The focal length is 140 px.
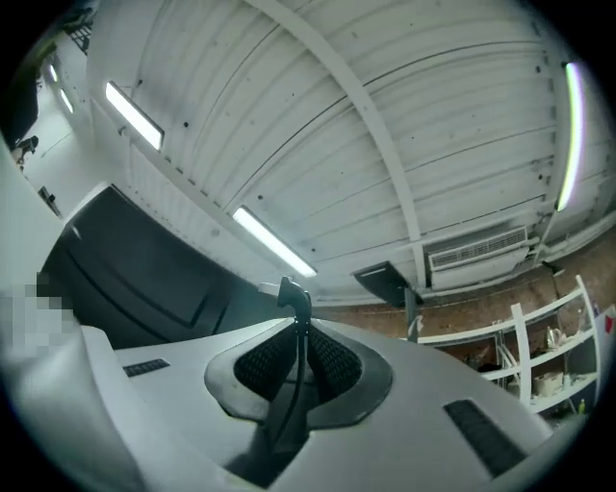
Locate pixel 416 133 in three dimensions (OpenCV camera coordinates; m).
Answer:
(0.775, -0.815, 0.717)

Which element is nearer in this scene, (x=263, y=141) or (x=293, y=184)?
(x=263, y=141)

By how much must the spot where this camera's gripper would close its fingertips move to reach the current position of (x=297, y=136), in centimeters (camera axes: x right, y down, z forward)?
(-5.8, -92.7, 86.9)

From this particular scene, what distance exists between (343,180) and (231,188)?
124.7 centimetres

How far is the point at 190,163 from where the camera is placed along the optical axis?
132.8 centimetres

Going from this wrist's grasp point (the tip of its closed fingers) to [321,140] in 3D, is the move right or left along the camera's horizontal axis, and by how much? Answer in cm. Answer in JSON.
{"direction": "right", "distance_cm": 12.7}

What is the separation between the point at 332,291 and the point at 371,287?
249.3 centimetres

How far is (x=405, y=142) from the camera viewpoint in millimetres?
797

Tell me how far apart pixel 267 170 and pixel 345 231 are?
1045 mm

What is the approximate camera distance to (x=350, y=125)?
824 mm

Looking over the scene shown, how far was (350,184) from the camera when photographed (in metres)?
1.187

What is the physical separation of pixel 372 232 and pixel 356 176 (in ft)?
2.206

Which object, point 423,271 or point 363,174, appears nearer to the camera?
point 363,174

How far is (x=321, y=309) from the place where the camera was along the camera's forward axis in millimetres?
2682

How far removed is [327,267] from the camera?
2.256 metres

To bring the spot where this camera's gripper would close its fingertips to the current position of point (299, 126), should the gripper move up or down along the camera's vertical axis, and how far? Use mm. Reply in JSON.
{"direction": "up", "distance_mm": 977}

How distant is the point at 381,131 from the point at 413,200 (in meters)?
0.718

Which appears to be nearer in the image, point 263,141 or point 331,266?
point 263,141

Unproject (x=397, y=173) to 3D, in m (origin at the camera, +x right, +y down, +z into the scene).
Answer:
(0.647, -0.530, 0.862)

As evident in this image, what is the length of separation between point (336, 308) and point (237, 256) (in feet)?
7.173

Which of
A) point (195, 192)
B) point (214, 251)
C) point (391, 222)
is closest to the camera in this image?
point (391, 222)

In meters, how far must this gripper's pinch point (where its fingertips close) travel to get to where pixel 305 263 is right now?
1.571

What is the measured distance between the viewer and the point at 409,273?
1.862m

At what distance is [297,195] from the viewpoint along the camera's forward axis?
141.2 centimetres

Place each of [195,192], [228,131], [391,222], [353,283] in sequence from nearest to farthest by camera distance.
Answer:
1. [228,131]
2. [391,222]
3. [195,192]
4. [353,283]

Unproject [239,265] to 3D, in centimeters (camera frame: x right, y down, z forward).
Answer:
(-152.5, 39.6, 313.0)

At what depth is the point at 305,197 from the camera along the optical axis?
1.407 metres
